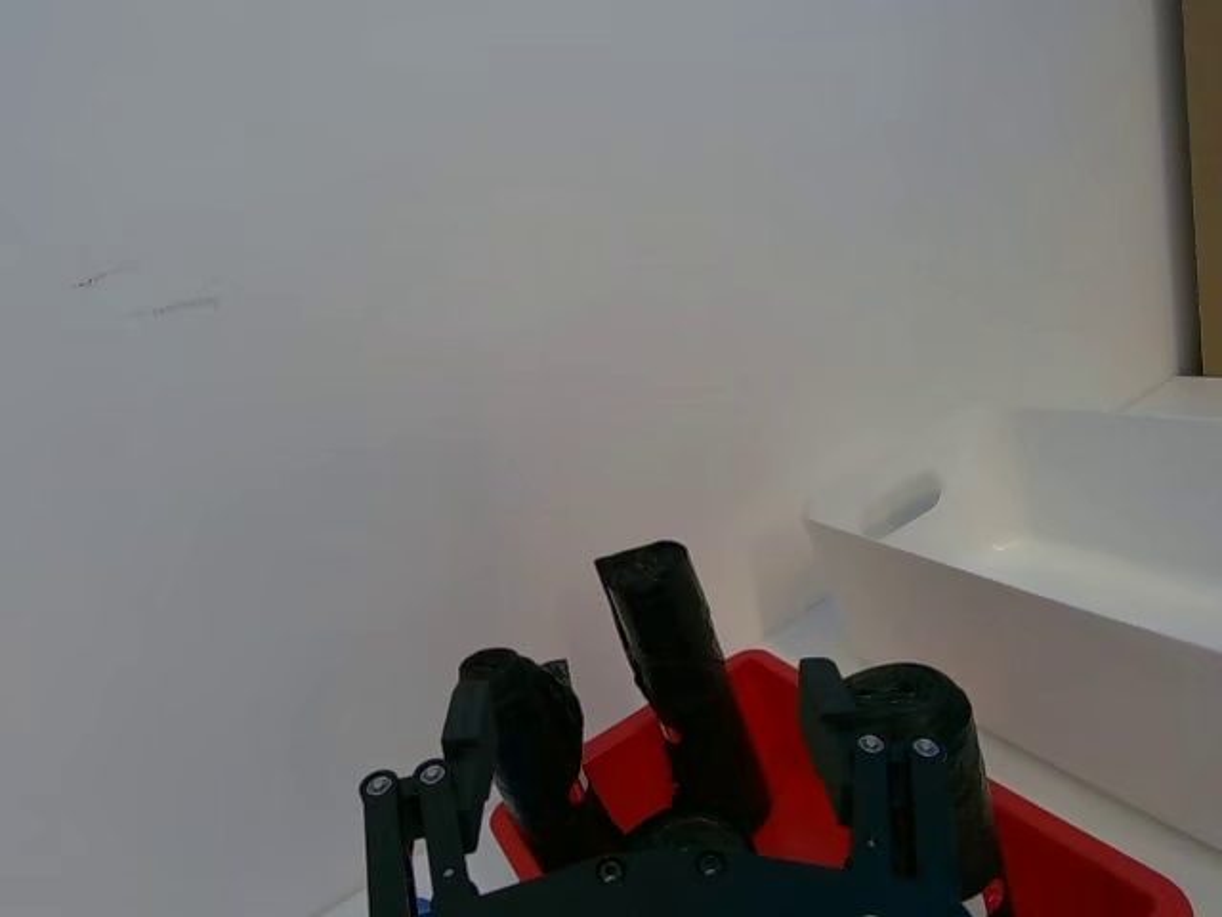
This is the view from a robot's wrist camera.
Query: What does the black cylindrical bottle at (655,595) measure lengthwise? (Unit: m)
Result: 0.15 m
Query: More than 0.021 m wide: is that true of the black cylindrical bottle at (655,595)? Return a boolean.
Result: True
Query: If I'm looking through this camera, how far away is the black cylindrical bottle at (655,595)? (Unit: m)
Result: 0.36 m
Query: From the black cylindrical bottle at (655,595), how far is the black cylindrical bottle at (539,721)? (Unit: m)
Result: 0.08 m
